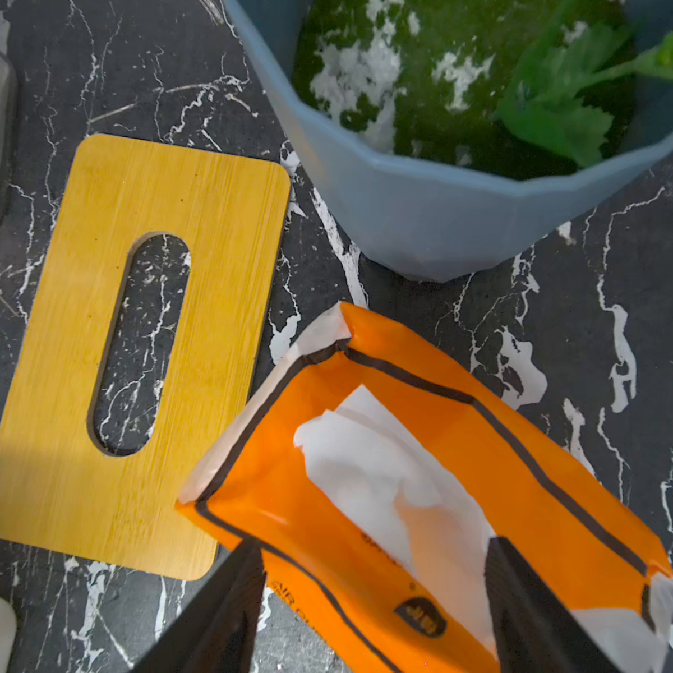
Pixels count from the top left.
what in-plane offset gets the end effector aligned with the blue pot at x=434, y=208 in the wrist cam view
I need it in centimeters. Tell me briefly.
1.4 centimeters right and 7.3 centimeters up, then it's aligned.
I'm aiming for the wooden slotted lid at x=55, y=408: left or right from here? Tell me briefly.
The answer is left.
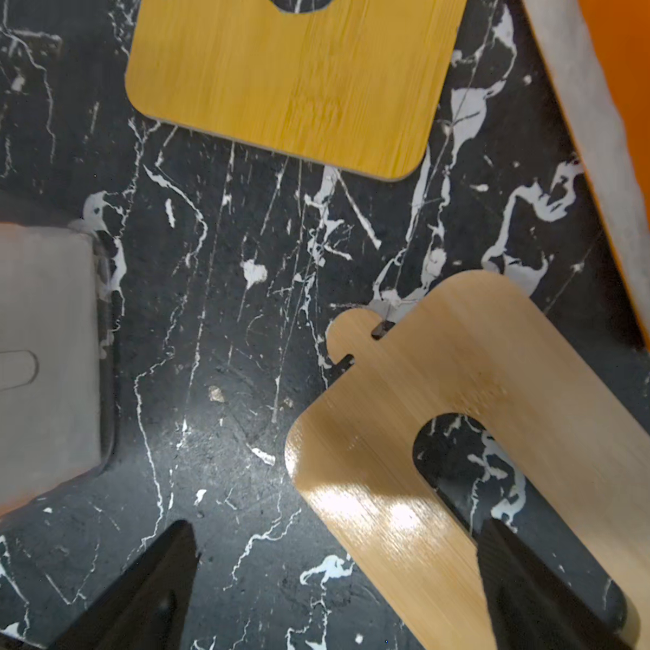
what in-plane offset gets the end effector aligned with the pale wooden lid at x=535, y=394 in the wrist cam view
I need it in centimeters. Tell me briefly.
7.2 centimeters right and 0.8 centimeters up, then it's aligned.
